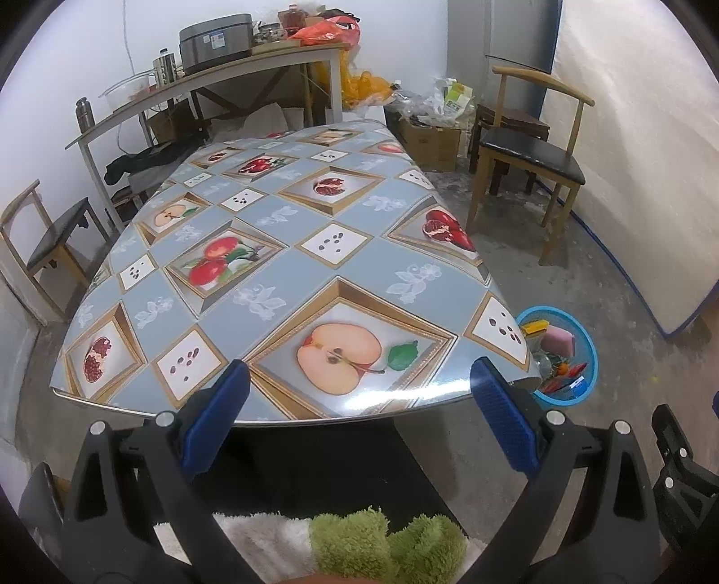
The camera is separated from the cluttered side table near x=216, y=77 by 594mm.
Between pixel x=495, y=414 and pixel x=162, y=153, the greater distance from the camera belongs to pixel x=162, y=153.
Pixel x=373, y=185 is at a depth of 409mm.
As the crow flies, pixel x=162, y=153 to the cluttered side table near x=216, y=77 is 469mm.
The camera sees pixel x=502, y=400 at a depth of 78mm.
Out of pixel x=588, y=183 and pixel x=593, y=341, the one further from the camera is pixel x=588, y=183.
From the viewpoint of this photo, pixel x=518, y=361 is 201mm away.
